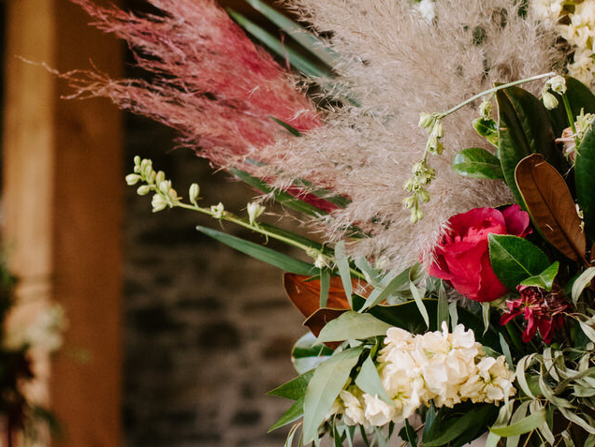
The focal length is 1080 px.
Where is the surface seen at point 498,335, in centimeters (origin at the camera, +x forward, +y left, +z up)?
(86, -16, -9)

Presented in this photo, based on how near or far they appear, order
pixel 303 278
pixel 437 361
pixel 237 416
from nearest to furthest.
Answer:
1. pixel 437 361
2. pixel 303 278
3. pixel 237 416

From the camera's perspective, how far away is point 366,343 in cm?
86

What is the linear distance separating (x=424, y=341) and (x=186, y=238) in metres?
5.12

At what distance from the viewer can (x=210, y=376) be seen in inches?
227

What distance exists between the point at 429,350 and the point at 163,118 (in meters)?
0.33

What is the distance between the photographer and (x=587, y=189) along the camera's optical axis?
801mm

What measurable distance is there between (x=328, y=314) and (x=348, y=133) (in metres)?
0.16

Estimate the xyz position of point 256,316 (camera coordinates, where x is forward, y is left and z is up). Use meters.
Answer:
(5.65, 0.21, -0.48)

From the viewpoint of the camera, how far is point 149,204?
5.70 metres

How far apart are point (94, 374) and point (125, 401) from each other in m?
2.72

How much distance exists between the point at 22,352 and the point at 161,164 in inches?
113

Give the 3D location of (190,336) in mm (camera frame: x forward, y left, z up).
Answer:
(5818, 564, -599)

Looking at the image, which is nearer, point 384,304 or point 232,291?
point 384,304

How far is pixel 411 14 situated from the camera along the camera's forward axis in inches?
33.5

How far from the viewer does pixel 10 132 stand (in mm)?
3461

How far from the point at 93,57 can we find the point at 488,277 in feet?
9.36

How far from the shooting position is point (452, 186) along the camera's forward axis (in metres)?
0.87

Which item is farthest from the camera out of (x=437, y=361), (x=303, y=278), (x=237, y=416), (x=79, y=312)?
(x=237, y=416)

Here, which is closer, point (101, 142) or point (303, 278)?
point (303, 278)

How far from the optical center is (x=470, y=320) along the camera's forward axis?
87 cm

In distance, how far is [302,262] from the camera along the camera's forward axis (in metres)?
0.95

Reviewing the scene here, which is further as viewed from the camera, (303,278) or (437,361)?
(303,278)
